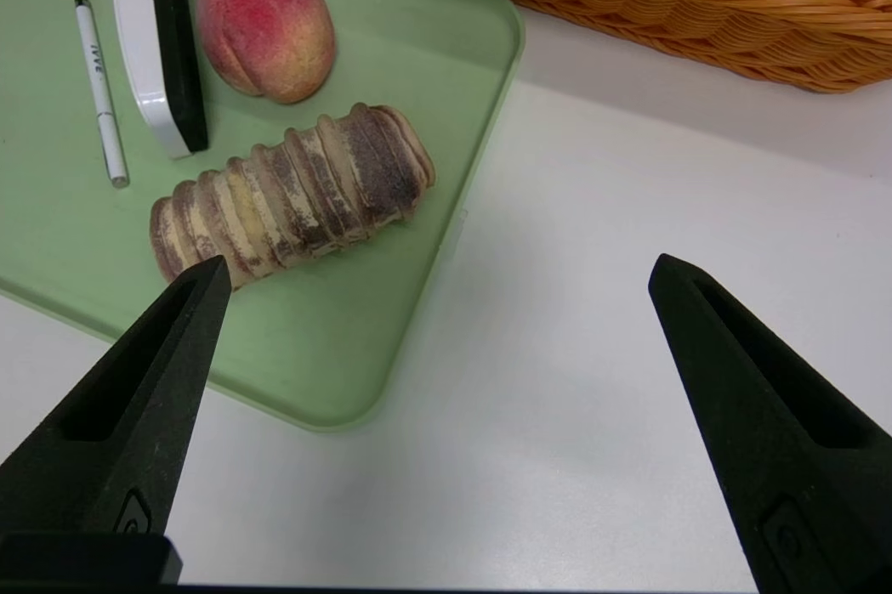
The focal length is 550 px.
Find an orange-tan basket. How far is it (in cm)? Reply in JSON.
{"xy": [830, 41], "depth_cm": 24.0}
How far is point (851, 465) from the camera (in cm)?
6.5
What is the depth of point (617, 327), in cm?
28.4
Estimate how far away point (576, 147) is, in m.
0.306
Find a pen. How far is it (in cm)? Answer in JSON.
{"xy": [85, 19], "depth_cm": 35.4}
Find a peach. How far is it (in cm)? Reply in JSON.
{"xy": [263, 24], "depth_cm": 26.8}
